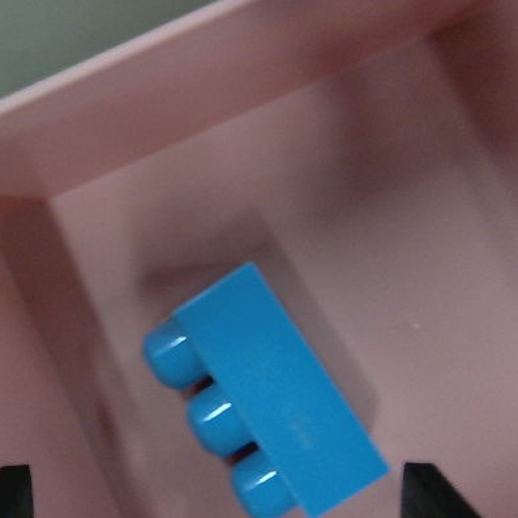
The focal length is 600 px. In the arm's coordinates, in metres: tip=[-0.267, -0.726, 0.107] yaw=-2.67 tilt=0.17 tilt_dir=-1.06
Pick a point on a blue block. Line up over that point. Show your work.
Blue block: at (272, 397)
Going straight down, the gripper lands at: (207, 410)
Error right in the image: about 0.024 m
Error up in the image: about 0.006 m
Image right, in the arm's axes = (cos(yaw), sin(yaw)) = (cos(-2.67), sin(-2.67)) = (-0.891, -0.454)
Image up, in the arm's axes = (-sin(yaw), cos(yaw)) = (0.454, -0.891)
Move = error right * image right + error up * image up = 0.024 * (-0.891, -0.454) + 0.006 * (0.454, -0.891) = (-0.019, -0.016) m
Target = tip + move = (-0.267, -0.726) + (-0.019, -0.016) = (-0.286, -0.742) m
Distance to move = sqrt((-0.019)^2 + (-0.016)^2) = 0.025 m
Lined up before the move (within 0.02 m)? 0.025 >= 0.02, so no
